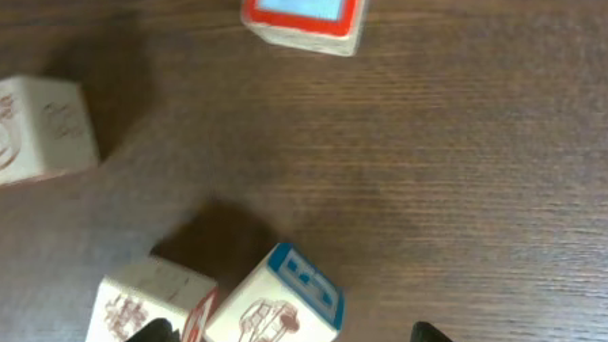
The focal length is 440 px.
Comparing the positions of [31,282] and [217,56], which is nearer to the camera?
[217,56]

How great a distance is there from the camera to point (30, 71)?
0.16 m

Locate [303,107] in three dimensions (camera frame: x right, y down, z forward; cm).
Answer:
(0.0, -2.1, 15.0)

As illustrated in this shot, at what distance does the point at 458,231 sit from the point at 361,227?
0.03 m

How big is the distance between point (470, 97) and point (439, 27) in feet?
0.08

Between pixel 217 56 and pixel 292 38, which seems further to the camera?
pixel 217 56

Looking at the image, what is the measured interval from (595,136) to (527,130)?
20 mm

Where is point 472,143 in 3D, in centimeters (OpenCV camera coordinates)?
(5.4, -0.9, 14.3)

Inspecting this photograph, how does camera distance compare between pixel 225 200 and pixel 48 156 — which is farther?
pixel 225 200

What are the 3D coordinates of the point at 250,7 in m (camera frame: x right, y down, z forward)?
(-0.014, -0.044, 0.118)

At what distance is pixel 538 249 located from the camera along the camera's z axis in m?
0.14

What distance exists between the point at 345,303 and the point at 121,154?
98 mm

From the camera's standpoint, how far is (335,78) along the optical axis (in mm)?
147

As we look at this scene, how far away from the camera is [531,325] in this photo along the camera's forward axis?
0.480ft

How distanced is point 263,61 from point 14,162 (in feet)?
0.28

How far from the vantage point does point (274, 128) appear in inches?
5.98

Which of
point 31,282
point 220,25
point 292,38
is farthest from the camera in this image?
point 31,282

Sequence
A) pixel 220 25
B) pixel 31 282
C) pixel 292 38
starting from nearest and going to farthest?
1. pixel 292 38
2. pixel 220 25
3. pixel 31 282

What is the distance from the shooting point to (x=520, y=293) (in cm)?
14.6

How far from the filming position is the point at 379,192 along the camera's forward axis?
0.489 feet

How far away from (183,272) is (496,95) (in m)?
0.12

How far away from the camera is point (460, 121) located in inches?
5.63

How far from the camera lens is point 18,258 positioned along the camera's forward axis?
172 millimetres
